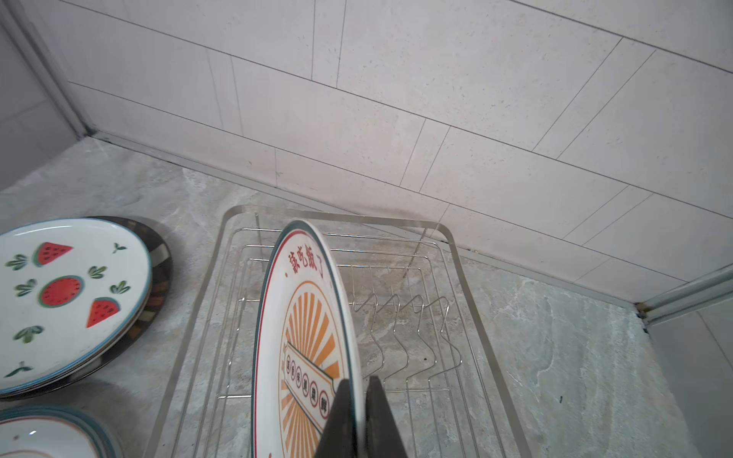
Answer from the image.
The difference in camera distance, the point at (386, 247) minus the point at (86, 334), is 7.4 in.
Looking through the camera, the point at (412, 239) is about 18.7 in away.
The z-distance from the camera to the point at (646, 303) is 20.6 in.
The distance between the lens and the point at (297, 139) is 17.7 in.
